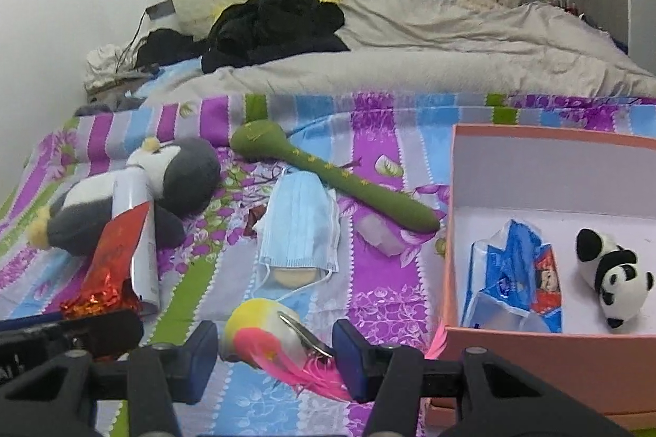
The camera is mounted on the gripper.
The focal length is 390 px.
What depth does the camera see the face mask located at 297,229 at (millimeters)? Approximately 471 mm.
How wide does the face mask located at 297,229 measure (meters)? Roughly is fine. Approximately 0.10 m.
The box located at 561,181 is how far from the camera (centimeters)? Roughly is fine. Approximately 38 cm.
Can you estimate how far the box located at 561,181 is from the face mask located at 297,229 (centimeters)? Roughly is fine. Approximately 34 cm.
